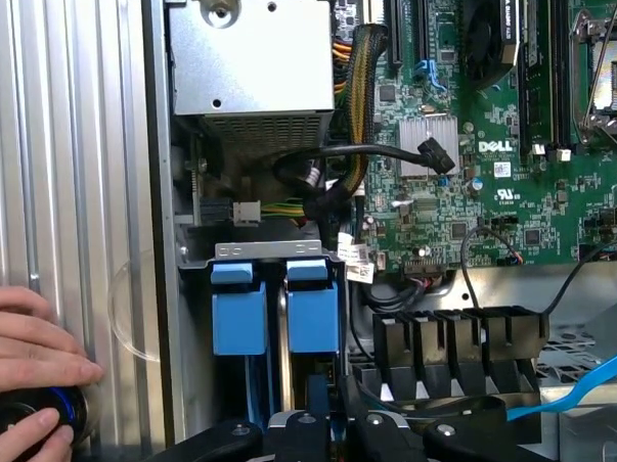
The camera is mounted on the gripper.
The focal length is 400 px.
How far off is the spot at 71,123 from whoever took this picture? In centimeters, please. 32.3
How far off is the round black knob at 6,420 from whoever took this picture? In centimeters, please. 26.9
How far off is the spot at 495,95 from whoever took this picture? In centimeters, please. 31.3
How far off is the spot at 562,109 from whoever took this picture? In centimeters, please. 30.5
How far off is the spot at 266,12 from whoever took this picture? In centimeters, please. 15.8
How far off is the spot at 413,386 from whoever took this picture? In centimeters, please. 23.3
Distance from the spot at 71,123 to the round black knob at 6,420? In centimeters, please. 22.6
Along the viewing direction, how far away is the spot at 576,352? In centimeters, please. 29.6
